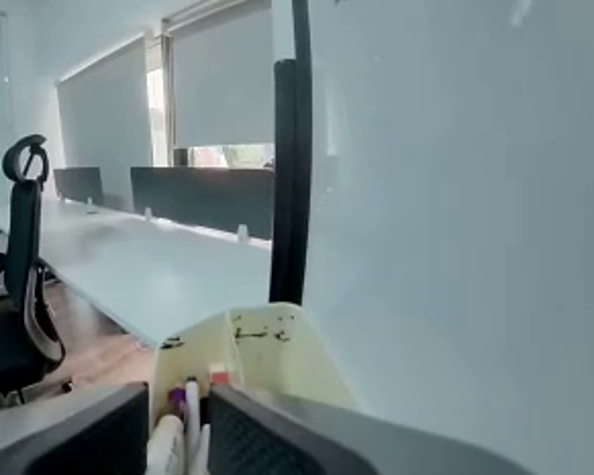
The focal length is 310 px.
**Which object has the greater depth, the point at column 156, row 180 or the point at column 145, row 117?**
The point at column 145, row 117.

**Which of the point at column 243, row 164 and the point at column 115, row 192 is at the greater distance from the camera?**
The point at column 115, row 192.

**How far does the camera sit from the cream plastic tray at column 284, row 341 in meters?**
0.23 m.

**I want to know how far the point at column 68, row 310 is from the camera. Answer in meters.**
1.67 m.

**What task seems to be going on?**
Picking up or putting away markers

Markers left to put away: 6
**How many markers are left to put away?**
6 markers

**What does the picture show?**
A gripper's view of a cream holder with markers in it against a whiteboard, with a long white desk, dark dividers and a black office chair in the background.

